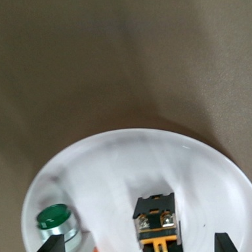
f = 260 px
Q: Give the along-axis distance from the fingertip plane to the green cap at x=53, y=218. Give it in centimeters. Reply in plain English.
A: Ignoring sideways offset, the green cap at x=53, y=218 is ahead of the fingertips along the gripper's pointing direction by 2.0cm.
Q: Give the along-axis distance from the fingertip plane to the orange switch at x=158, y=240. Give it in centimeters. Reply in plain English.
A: Ignoring sideways offset, the orange switch at x=158, y=240 is ahead of the fingertips along the gripper's pointing direction by 0.6cm.
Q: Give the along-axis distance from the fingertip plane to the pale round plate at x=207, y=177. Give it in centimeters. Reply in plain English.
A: Ignoring sideways offset, the pale round plate at x=207, y=177 is ahead of the fingertips along the gripper's pointing direction by 2.8cm.
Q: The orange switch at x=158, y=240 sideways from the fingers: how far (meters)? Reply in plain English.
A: The left/right displacement of the orange switch at x=158, y=240 relative to the tool tip is 0.012m right.
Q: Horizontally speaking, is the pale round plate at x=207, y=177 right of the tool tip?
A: Yes.
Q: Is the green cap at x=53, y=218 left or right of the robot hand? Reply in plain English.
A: The green cap at x=53, y=218 lies to the gripper's left.
